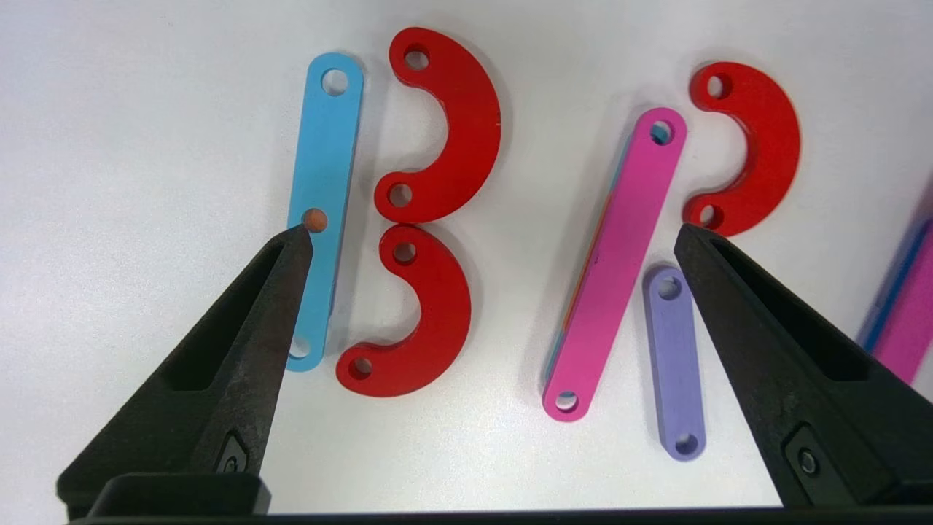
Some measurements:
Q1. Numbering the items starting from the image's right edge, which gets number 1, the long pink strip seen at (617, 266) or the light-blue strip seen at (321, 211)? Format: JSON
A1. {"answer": "the long pink strip"}

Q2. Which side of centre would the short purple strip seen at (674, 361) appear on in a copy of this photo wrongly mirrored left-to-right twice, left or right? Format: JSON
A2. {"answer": "right"}

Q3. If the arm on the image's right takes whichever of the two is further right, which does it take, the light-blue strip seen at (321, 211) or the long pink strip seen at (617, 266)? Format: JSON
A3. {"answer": "the long pink strip"}

